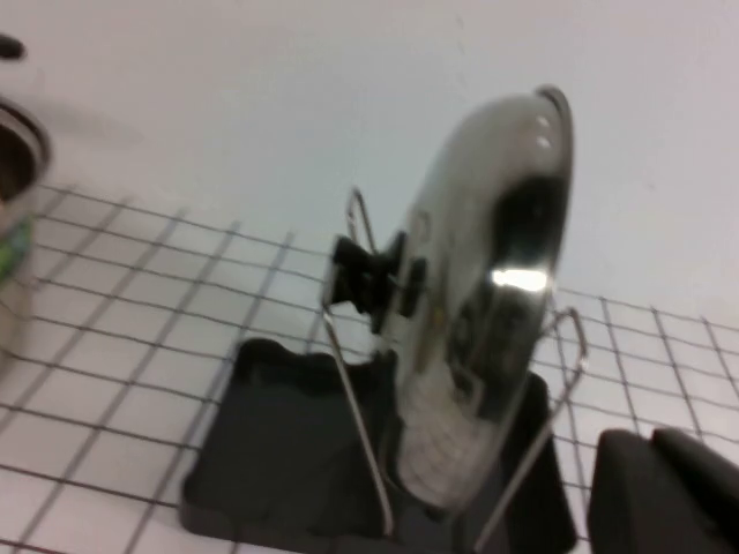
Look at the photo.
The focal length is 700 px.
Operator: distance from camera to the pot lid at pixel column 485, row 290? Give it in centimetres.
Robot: 23.8
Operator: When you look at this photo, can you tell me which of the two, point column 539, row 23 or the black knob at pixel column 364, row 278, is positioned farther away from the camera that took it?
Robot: point column 539, row 23
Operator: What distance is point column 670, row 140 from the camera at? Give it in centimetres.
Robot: 51.8
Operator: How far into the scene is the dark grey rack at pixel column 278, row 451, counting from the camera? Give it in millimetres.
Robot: 412
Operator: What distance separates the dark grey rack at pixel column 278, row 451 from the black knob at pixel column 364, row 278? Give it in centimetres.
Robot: 13.5
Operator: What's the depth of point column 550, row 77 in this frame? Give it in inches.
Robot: 19.7
